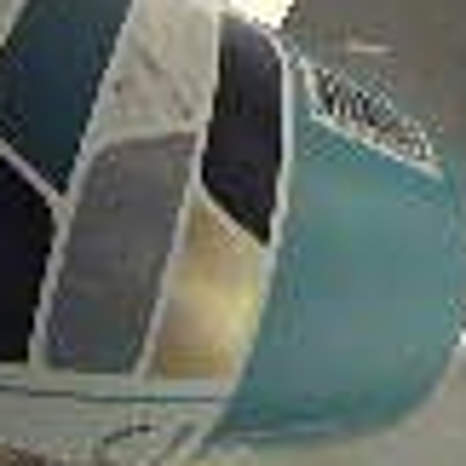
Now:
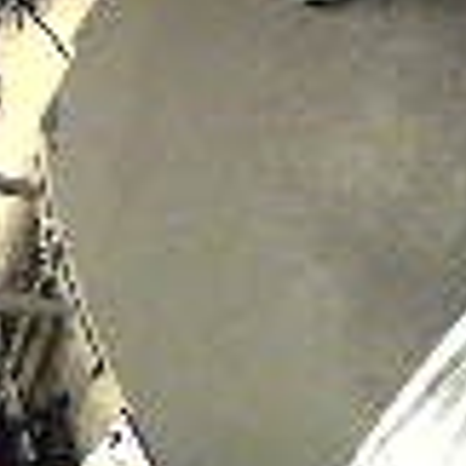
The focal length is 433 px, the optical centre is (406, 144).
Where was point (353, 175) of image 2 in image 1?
out of view
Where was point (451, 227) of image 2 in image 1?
out of view
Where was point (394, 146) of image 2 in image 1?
out of view
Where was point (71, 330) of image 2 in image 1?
out of view
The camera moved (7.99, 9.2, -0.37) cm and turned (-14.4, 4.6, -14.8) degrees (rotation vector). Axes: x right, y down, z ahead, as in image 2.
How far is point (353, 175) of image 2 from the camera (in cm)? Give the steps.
Match in image 1: out of view, so can't triangulate
Depth by eye ≈ 20.6 cm
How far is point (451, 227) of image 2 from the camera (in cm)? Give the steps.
Match in image 1: out of view, so can't triangulate
Depth by eye ≈ 17.8 cm
